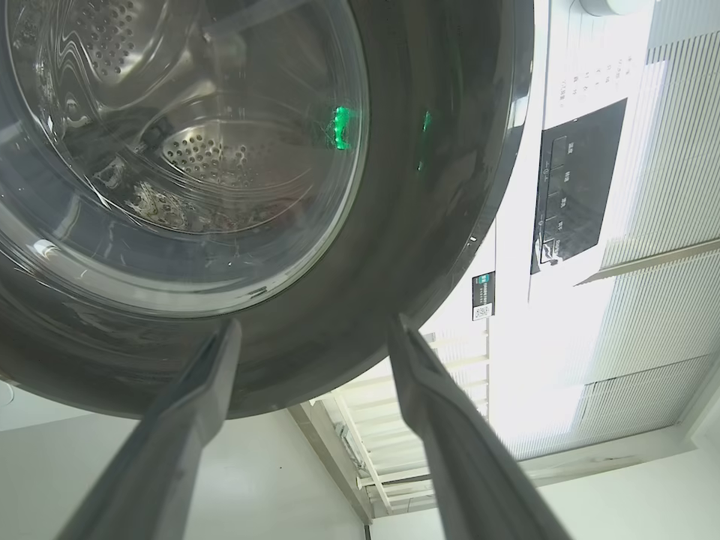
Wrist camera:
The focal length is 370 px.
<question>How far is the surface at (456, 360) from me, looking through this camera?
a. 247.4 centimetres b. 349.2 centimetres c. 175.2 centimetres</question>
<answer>c</answer>
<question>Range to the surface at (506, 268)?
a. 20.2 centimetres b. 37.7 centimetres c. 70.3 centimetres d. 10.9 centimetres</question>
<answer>b</answer>
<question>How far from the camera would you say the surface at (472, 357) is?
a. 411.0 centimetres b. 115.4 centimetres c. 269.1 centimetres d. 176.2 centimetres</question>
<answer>d</answer>
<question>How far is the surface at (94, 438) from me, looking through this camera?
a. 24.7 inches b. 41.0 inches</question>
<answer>a</answer>
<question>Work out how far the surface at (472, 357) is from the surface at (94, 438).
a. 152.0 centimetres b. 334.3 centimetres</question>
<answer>a</answer>
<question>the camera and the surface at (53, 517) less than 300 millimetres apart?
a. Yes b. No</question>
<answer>b</answer>
